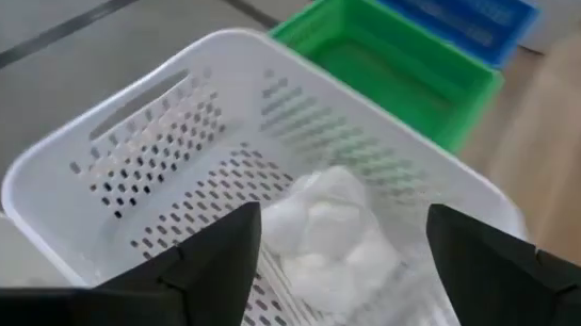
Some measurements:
Q1. How big is the gap between the gripper tips and the white pouch located at (x=328, y=235) in m? Reply in plain English.
A1. roughly 0.062 m

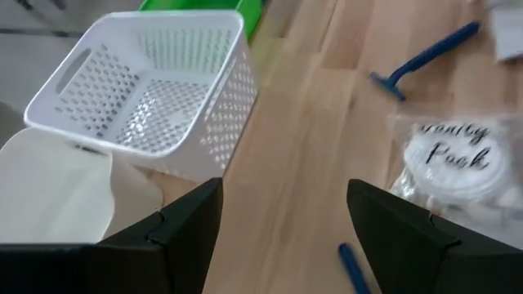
Q2. How big is the gap between the gripper tips and the white basket located at (x=148, y=98) in m? Reply in plain English.
A2. roughly 0.284 m

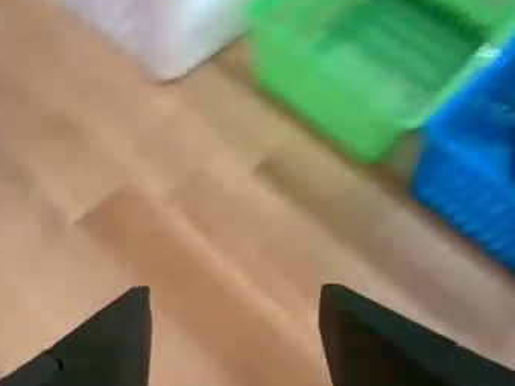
Q3. How big is the gap between the gripper tips and the green basket located at (x=388, y=38) in m? Reply in plain English.
A3. roughly 0.285 m

